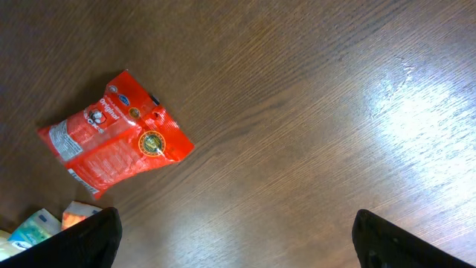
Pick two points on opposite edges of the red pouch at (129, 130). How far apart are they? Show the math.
Physical size ≈ 13.6 cm
Opposite edges: (68, 170), (164, 108)
Apparent size = √((164 − 68)² + (170 − 108)²) = 114 px
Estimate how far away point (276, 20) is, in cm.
22.9
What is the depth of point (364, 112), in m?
0.256
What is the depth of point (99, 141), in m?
0.258
